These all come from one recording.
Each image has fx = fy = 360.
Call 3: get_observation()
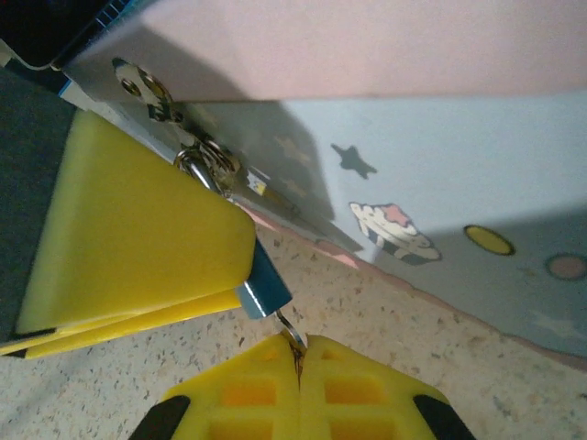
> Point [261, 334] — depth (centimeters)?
14 cm.
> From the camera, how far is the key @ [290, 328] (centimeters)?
9 cm.
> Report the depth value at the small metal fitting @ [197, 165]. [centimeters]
9 cm.
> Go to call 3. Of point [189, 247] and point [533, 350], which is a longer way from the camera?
Point [533, 350].
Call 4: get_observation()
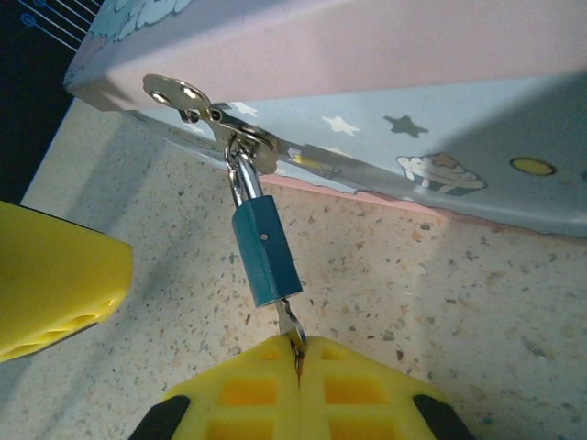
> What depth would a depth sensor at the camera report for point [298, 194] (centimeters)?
14 cm.
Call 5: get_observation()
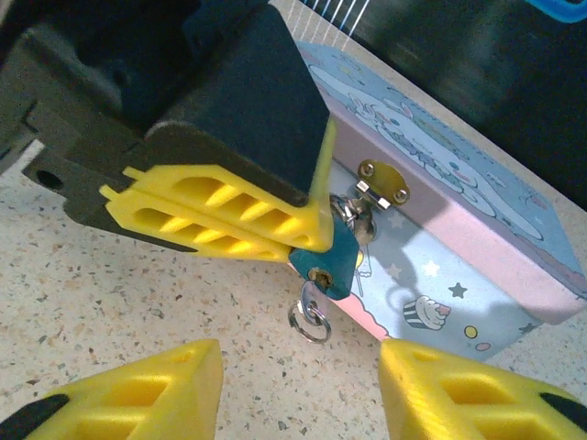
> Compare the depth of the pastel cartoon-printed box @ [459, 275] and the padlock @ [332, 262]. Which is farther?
The pastel cartoon-printed box.
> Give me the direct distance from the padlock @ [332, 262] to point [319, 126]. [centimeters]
4 cm.
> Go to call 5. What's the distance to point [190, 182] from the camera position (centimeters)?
8 cm.
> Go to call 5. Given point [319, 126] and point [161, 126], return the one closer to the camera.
Point [161, 126].
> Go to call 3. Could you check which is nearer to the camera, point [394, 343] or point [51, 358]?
Point [394, 343].
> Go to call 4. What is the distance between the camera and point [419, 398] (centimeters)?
6 cm.
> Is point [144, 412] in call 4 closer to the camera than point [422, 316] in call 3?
No.
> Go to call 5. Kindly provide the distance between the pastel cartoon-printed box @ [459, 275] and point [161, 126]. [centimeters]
13 cm.
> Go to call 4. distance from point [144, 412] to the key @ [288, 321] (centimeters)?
11 cm.
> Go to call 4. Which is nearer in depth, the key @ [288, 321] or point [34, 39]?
The key @ [288, 321].
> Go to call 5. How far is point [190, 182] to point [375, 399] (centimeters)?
15 cm.
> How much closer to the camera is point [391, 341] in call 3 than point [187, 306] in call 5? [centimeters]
5 cm.
